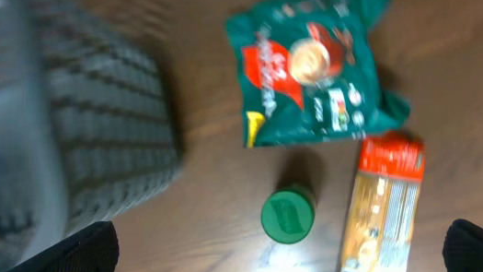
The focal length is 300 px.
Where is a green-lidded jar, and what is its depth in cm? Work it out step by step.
Location: (289, 206)
Endpoints: (288, 187), (288, 243)
Size in pixels = 243 - 187 = 56 px
Physical size ≈ 6.9 cm
Depth = focal length × physical size / size in pixels = 300 × 6.9 / 56 = 37.0 cm
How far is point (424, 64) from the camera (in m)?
0.419
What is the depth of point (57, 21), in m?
0.266
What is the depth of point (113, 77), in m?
0.329
